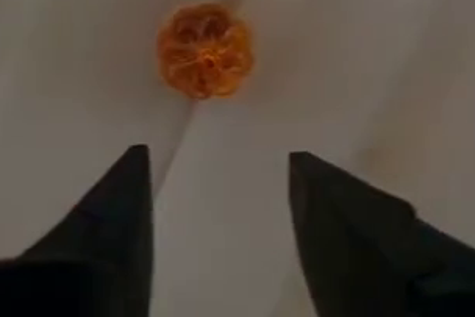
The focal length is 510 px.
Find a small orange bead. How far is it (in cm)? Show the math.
Position in the image: (203, 39)
Opposite edges: (158, 57), (250, 45)
Size in pixels = sqrt((250 - 158)^2 + (57 - 45)^2) = 93 px
Physical size: about 2.4 cm
Depth = focal length * physical size / size in pixels = 510 * 2.4 / 93 = 13.2 cm
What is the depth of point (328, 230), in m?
0.08
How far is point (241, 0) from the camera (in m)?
0.13
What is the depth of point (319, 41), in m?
0.14
